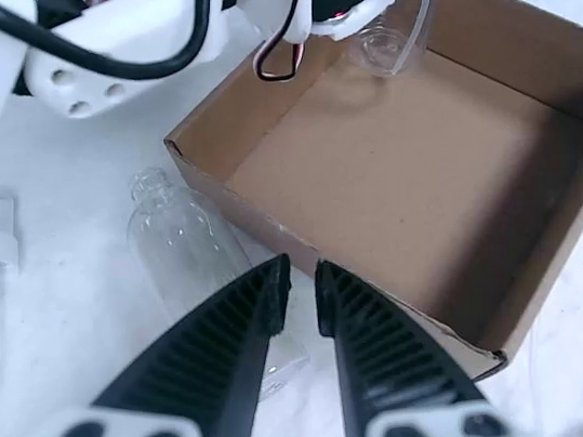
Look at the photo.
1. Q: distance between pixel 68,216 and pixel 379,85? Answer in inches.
7.3 in or so.
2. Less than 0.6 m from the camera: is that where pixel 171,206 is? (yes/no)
Yes.
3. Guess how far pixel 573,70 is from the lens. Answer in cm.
23.4 cm from the camera.
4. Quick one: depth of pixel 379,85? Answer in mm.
Close to 284 mm.
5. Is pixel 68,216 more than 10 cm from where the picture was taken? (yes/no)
Yes.
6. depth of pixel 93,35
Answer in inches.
Estimated at 4.8 in.
